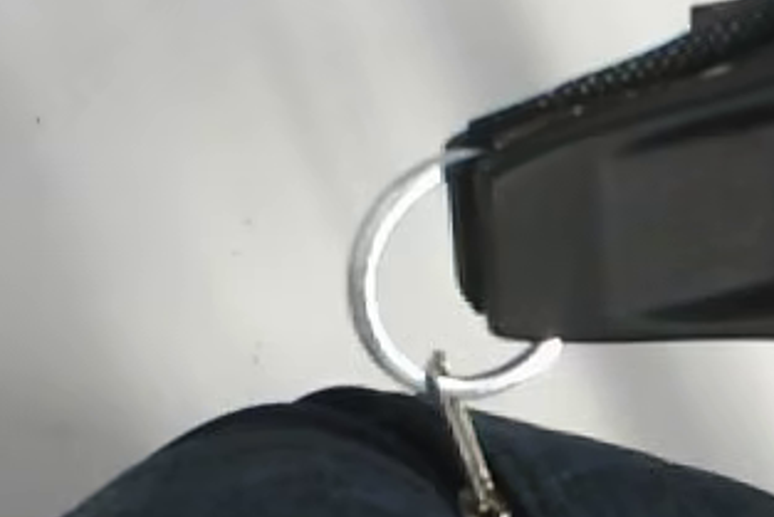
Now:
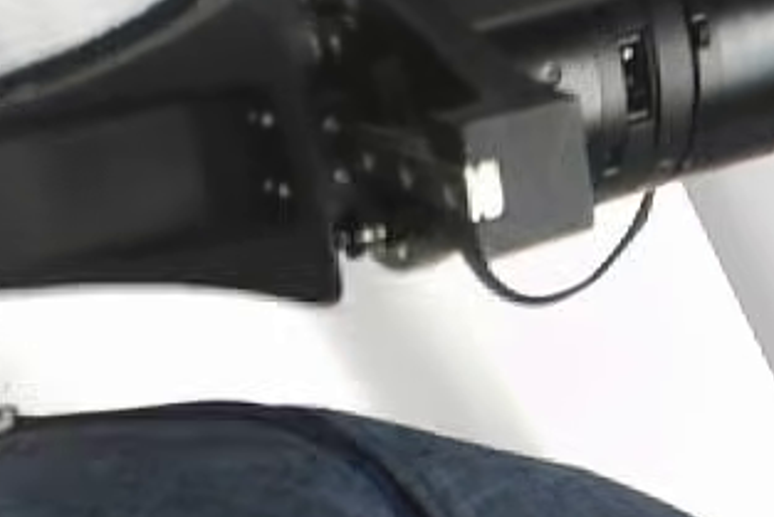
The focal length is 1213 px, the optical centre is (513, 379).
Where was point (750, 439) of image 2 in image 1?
out of view
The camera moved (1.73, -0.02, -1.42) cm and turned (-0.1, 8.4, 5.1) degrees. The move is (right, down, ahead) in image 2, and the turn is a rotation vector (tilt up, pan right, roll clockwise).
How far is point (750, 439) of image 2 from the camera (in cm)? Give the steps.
Same point in image 1: out of view, so can't triangulate
Depth by eye ≈ 68.9 cm
